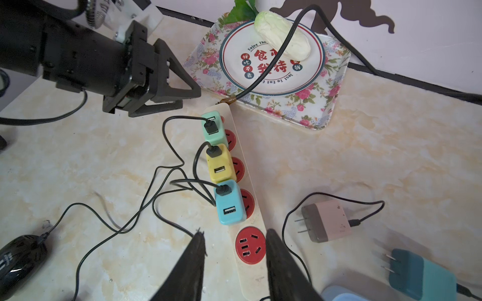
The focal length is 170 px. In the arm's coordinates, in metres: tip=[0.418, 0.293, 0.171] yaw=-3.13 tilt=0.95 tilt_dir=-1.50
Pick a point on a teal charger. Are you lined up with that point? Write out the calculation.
Teal charger: pixel (216, 138)
Spot straight below the gripper: (244, 241)
Error right in the image ≈ -0.030 m
Error up in the image ≈ 0.103 m
Image right, in the arm's axes = (cos(yaw), sin(yaw)) = (cos(-3.13), sin(-3.13)) = (-1.000, -0.012)
Image up, in the arm's axes = (-sin(yaw), cos(yaw)) = (0.012, -1.000)
Move = error right × image right + error up × image up = -0.030 × (-1.000, -0.012) + 0.103 × (0.012, -1.000) = (0.031, -0.103) m
Goal = tip + move = (0.418, 0.293) + (0.031, -0.103) = (0.449, 0.190) m
Length of the move = √(0.031² + (-0.103)²) = 0.108 m
Lined up (within 0.02 m)? 0.108 ≥ 0.02, so no
